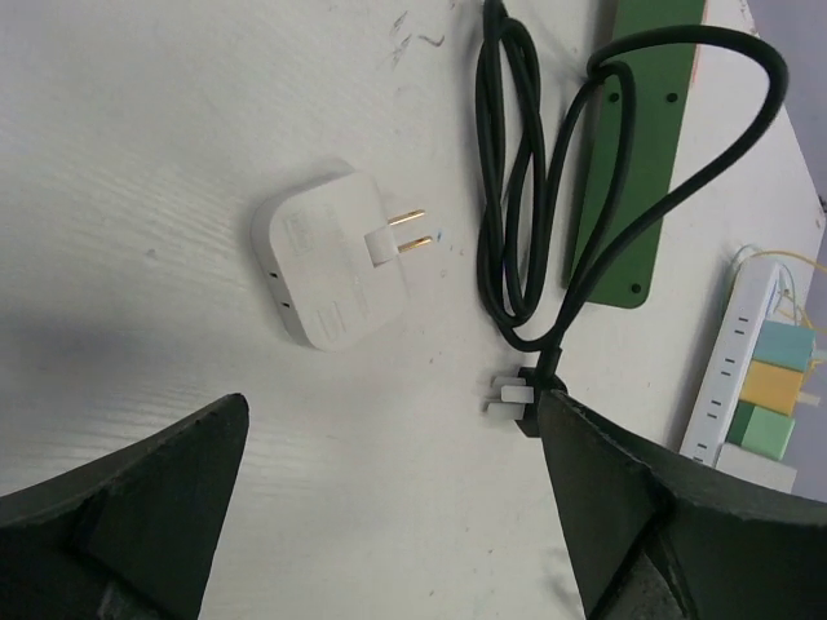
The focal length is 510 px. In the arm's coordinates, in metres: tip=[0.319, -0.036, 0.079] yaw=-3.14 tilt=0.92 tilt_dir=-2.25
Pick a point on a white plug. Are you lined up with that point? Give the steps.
White plug: pixel (326, 246)
Going straight down, the gripper lands at: (281, 348)
Offset right in the image ~ 0.015 m
Offset up in the image ~ 0.041 m
Image right, in the arm's axes = (cos(yaw), sin(yaw)) = (cos(-3.14), sin(-3.14)) = (-1.000, -0.002)
Image up, in the arm's axes = (-sin(yaw), cos(yaw)) = (0.002, -1.000)
Move = offset right * image right + offset up * image up = 0.015 * (-1.000, -0.002) + 0.041 * (0.002, -1.000) = (-0.015, -0.041) m
Goal = tip + move = (0.319, -0.036) + (-0.015, -0.041) = (0.304, -0.077) m
Distance to move = sqrt((-0.015)**2 + (-0.041)**2) = 0.044 m
Lined up (within 0.02 m)? 0.044 >= 0.02, so no
